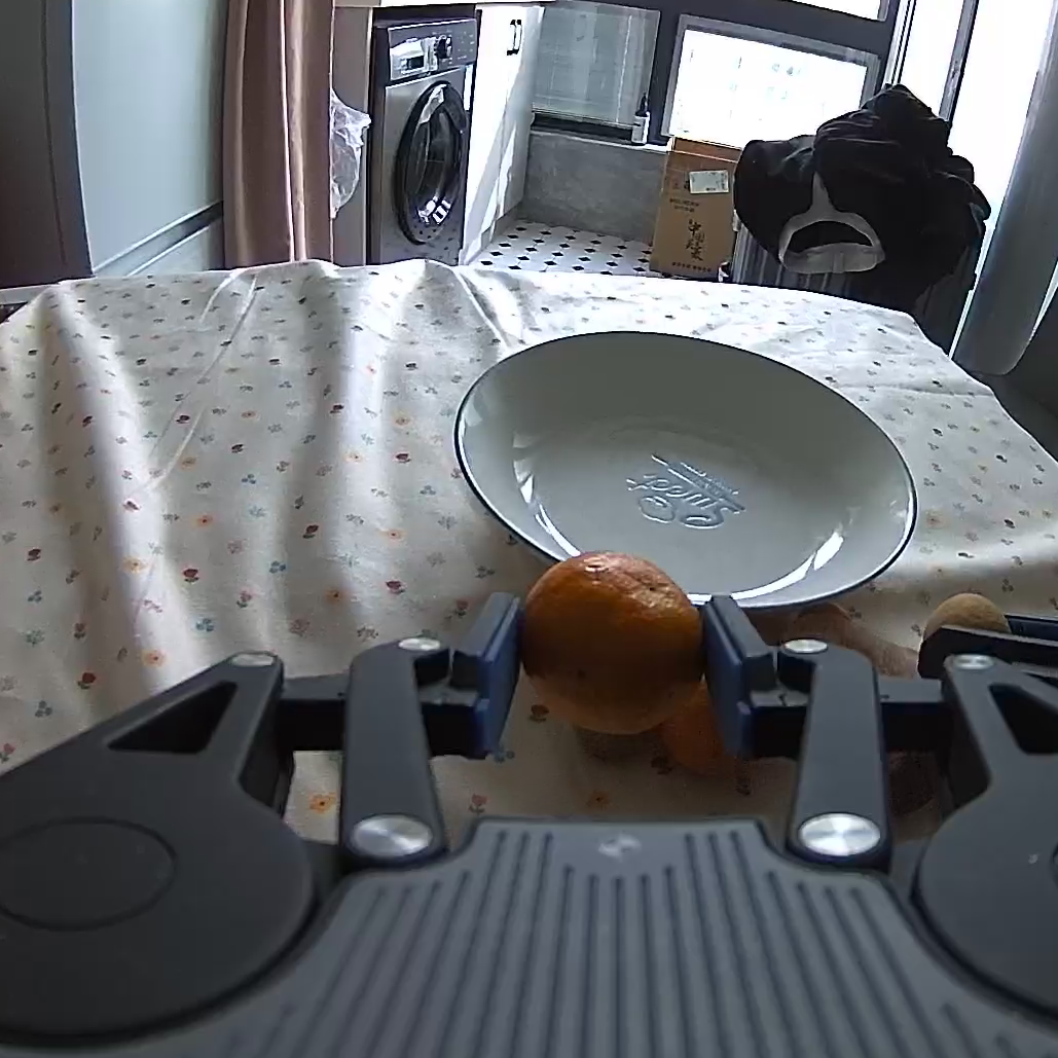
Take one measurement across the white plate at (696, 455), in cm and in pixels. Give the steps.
True size ~ 20.5 cm
Edge pixels: (464, 400), (910, 531)
Apparent size = sqrt((910 - 464)**2 + (531 - 400)**2) = 465 px
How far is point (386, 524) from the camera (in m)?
0.319
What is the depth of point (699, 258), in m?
2.556
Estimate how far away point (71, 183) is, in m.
0.764
